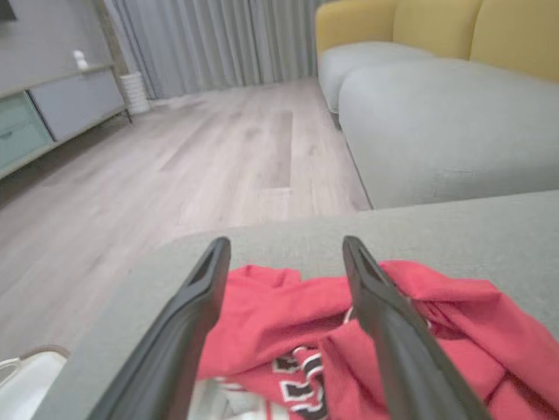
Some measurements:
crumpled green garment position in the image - not in view
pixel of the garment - [276, 300]
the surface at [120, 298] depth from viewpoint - 293 millimeters
